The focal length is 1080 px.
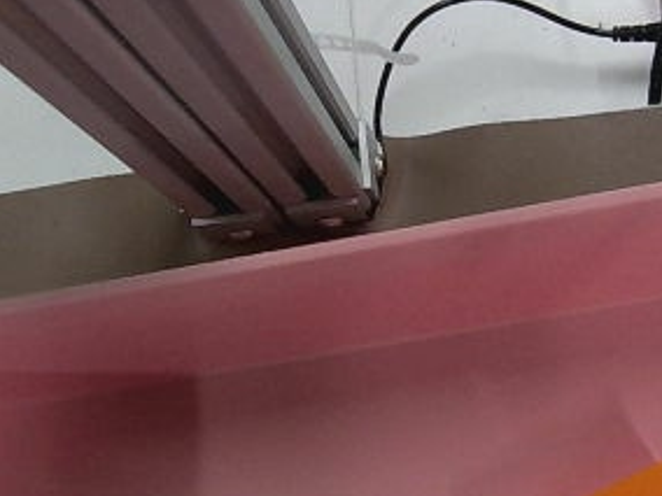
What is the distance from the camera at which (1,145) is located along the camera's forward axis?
561 millimetres

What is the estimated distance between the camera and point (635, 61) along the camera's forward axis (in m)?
0.497

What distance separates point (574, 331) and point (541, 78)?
0.180 meters

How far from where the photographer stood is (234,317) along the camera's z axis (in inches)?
13.10

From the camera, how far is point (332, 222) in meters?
0.386

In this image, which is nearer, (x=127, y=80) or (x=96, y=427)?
(x=127, y=80)

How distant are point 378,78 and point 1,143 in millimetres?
194

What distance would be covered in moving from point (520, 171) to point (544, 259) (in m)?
0.083

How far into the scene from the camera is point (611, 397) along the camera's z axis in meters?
0.358

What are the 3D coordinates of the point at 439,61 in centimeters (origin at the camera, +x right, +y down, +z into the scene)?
(5.3, -9.0, 52.0)

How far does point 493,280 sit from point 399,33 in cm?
23.6

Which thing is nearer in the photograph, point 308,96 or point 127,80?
point 127,80

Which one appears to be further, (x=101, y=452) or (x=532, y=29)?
(x=532, y=29)

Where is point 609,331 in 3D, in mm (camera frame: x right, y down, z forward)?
(96, 29, 363)

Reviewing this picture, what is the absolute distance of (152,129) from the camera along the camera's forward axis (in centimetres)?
31.1

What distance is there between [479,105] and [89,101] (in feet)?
0.860

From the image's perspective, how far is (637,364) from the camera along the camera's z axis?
358 mm

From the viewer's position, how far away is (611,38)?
1.573ft

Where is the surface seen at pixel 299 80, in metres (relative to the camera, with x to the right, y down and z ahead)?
(-0.008, -0.045, 0.289)

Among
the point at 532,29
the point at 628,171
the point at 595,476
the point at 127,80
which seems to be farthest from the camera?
the point at 532,29

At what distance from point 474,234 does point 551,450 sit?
4.33 inches

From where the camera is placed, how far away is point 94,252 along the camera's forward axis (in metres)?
0.414

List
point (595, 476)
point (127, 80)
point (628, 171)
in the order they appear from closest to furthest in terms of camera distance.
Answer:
point (127, 80)
point (595, 476)
point (628, 171)
